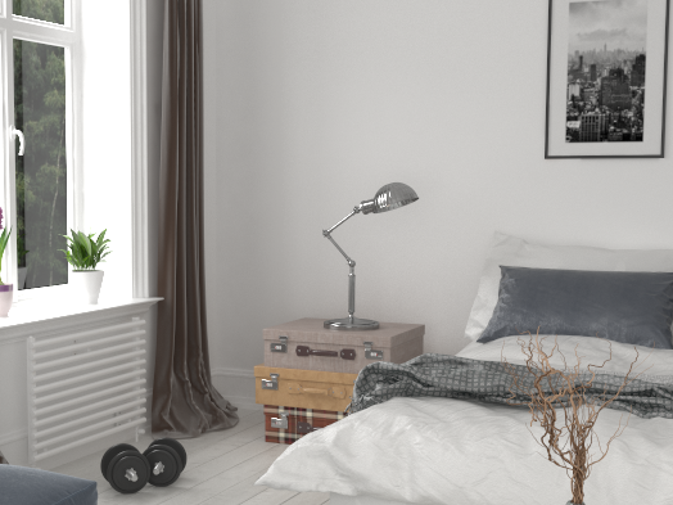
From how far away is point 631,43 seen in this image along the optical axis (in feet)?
17.9

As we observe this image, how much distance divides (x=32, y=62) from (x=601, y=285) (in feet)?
9.14

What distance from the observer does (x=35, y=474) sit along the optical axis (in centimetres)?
324

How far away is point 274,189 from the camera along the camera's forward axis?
6165 mm

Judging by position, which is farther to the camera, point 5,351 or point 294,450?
point 5,351

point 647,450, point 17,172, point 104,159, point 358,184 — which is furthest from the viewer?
point 358,184

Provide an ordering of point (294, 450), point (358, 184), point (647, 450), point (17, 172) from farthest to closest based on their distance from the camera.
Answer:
point (358, 184)
point (17, 172)
point (294, 450)
point (647, 450)

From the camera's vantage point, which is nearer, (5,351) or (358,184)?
(5,351)

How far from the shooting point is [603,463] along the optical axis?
3.31 meters

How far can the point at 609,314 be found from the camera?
4.89 metres

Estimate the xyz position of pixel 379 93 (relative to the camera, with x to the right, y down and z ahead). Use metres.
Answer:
(0.22, -0.82, 5.92)

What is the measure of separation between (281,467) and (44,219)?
7.78 feet

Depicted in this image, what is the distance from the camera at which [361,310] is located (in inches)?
237

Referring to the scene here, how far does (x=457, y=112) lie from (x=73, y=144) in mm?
1918

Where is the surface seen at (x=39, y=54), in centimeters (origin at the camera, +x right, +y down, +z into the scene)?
(-141, -94, 535)

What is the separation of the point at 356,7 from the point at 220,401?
2.20 meters

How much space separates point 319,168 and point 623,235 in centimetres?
159

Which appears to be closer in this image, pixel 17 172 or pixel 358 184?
pixel 17 172

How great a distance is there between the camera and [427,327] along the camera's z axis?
19.3 feet

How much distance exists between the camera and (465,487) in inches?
133

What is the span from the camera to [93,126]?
5599 mm

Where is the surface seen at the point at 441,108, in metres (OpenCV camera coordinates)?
(0.52, -0.72, 5.80)

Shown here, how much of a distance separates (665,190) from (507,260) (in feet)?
2.58
